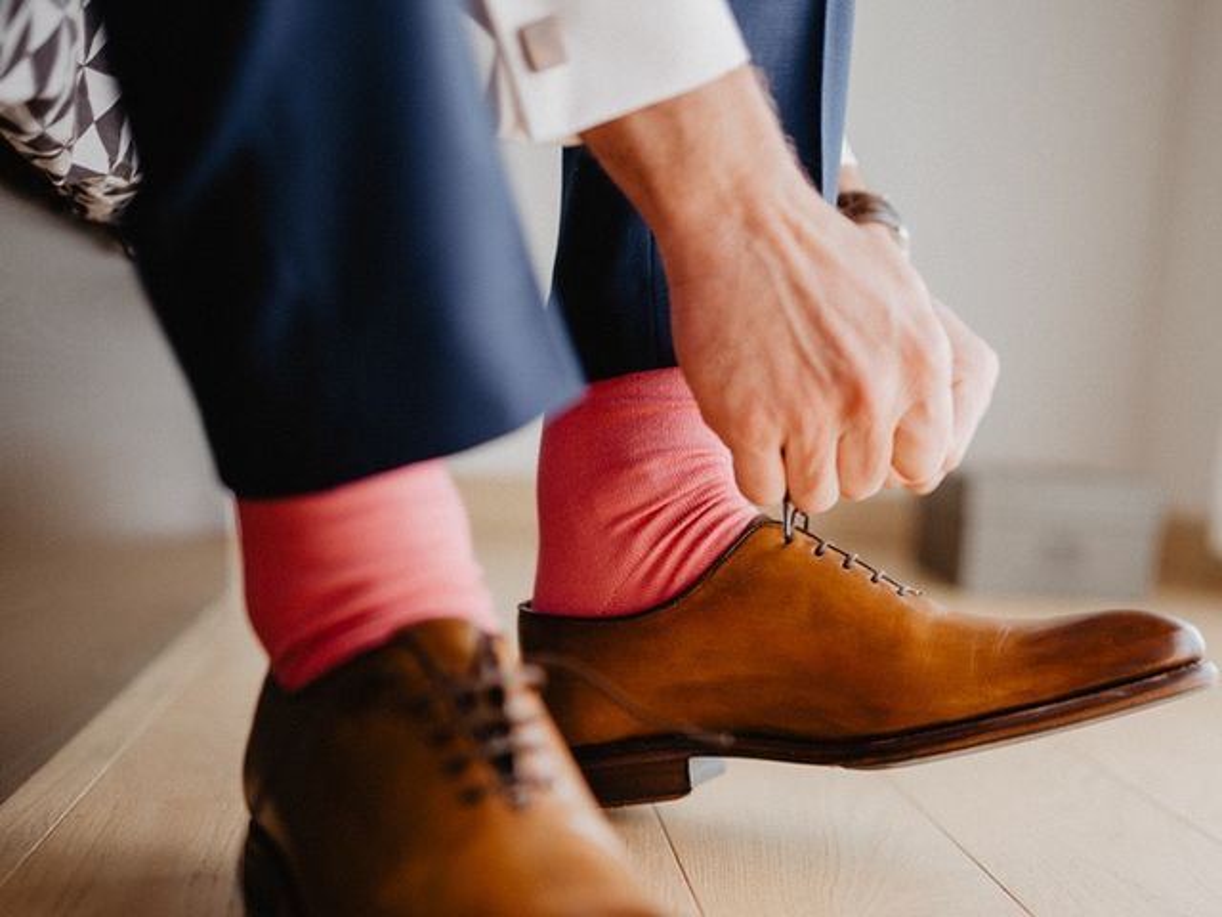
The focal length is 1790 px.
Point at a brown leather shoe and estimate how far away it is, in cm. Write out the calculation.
Location: (829, 669)
Endpoints: (548, 681), (1201, 658)
Apparent size = √((1201 − 548)² + (681 − 658)²) = 653 px
Physical size ≈ 29.1 cm
Distance from the camera = focal length × physical size ÷ apparent size = 1790 × 29.1 ÷ 653 = 79.8 cm
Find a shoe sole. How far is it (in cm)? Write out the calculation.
Location: (865, 753)
Endpoints: (585, 776), (1215, 679)
Apparent size = √((1215 − 585)² + (776 − 679)²) = 637 px
Physical size ≈ 28.3 cm
Distance from the camera = focal length × physical size ÷ apparent size = 1790 × 28.3 ÷ 637 = 79.5 cm
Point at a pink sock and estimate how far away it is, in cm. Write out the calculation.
Location: (358, 568)
Endpoints: (247, 606), (468, 530)
Apparent size = √((468 − 247)² + (606 − 530)²) = 234 px
Physical size ≈ 8.0 cm
Distance from the camera = focal length × physical size ÷ apparent size = 1790 × 8.0 ÷ 234 = 61.2 cm
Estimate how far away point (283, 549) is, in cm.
61.2
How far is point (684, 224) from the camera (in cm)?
66.6
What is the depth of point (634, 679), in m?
0.803
